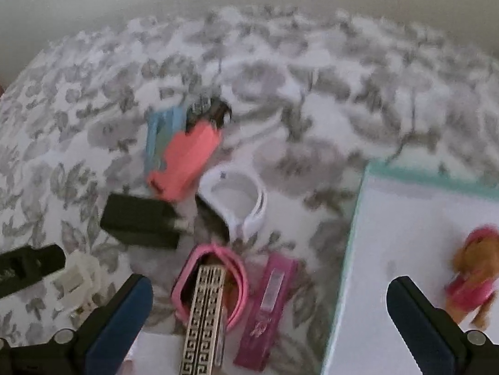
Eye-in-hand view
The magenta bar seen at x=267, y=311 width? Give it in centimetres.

2.0 centimetres

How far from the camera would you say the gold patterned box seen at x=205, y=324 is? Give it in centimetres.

15.2 centimetres

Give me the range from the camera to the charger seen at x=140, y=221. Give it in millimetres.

180 millimetres

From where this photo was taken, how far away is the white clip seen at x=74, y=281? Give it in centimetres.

17.8 centimetres

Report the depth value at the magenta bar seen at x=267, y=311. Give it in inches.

6.6 inches

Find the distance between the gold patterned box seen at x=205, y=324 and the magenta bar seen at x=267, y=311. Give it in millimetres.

40 millimetres

